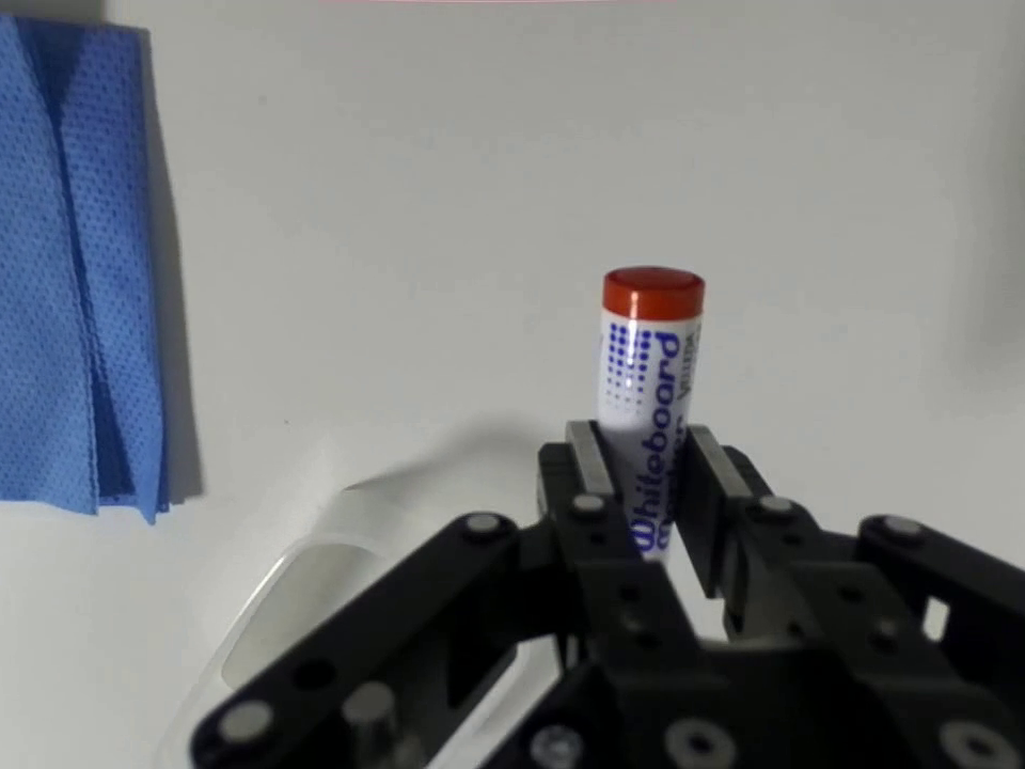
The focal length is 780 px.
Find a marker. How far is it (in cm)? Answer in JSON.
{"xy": [650, 295], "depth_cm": 14.5}
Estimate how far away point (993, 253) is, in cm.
29.8
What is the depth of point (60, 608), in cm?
36.0
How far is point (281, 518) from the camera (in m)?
0.342
